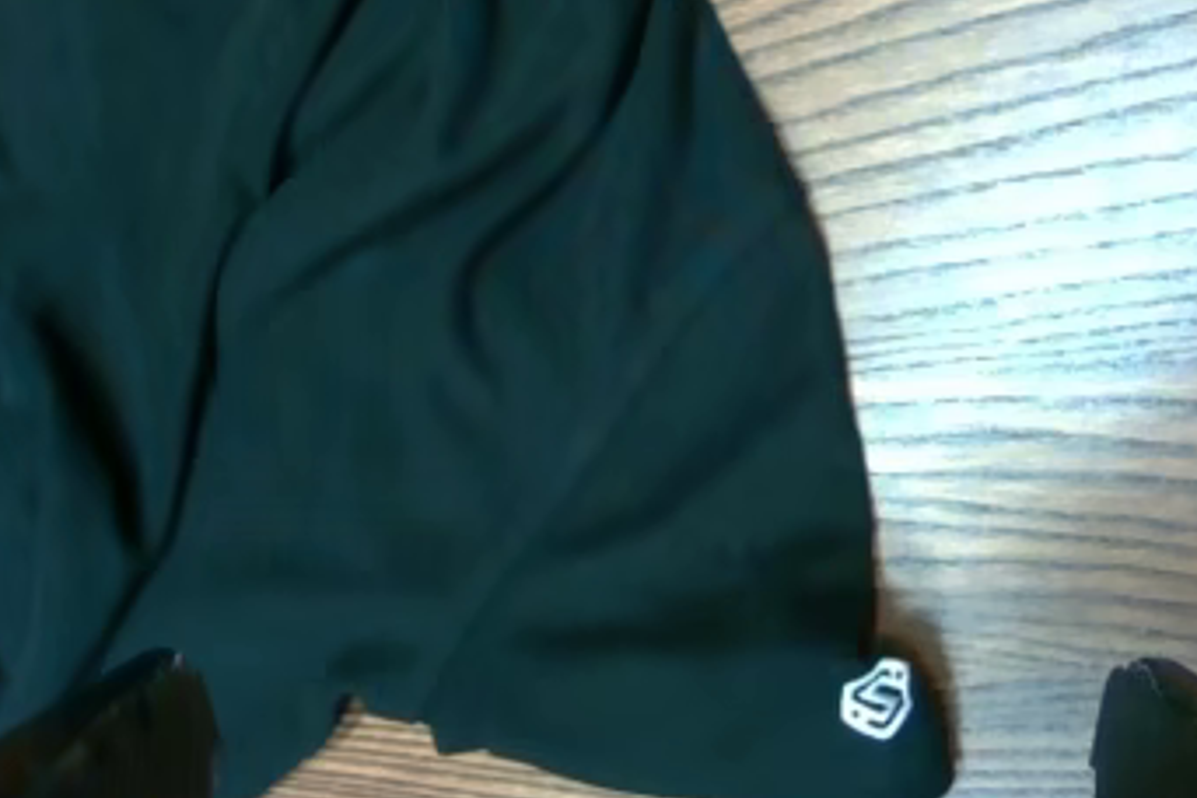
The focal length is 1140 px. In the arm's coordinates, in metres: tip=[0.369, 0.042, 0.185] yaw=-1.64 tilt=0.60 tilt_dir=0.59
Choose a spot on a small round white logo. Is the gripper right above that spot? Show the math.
Small round white logo: pixel (876, 694)
Where the gripper would land: (964, 468)
Error right in the image ≈ -0.019 m
Error up in the image ≈ -0.054 m
Image right, in the arm's axes = (cos(yaw), sin(yaw)) = (cos(-1.64), sin(-1.64)) = (-0.069, -0.998)
Image up, in the arm's axes = (-sin(yaw), cos(yaw)) = (0.998, -0.069)
Move = error right × image right + error up × image up = -0.019 × (-0.069, -0.998) + (-0.054) × (0.998, -0.069) = (-0.053, 0.023) m
Goal = tip + move = (0.369, 0.042) + (-0.053, 0.023) = (0.316, 0.065) m
Length of the move = √((-0.053)² + 0.023²) = 0.058 m
Lined up (within 0.02 m)? 0.058 ≥ 0.02, so no
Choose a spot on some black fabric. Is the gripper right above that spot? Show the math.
Black fabric: pixel (355, 414)
Where the gripper would land: (964, 468)
Error right in the image ≈ -0.181 m
Error up in the image ≈ 0.008 m
Image right, in the arm's axes = (cos(yaw), sin(yaw)) = (cos(-1.64), sin(-1.64)) = (-0.069, -0.998)
Image up, in the arm's axes = (-sin(yaw), cos(yaw)) = (0.998, -0.069)
Move = error right × image right + error up × image up = -0.181 × (-0.069, -0.998) + 0.008 × (0.998, -0.069) = (0.020, 0.180) m
Goal = tip + move = (0.369, 0.042) + (0.020, 0.180) = (0.389, 0.222) m
Length of the move = √(0.020² + 0.180²) = 0.181 m
Lined up (within 0.02 m)? 0.181 ≥ 0.02, so no
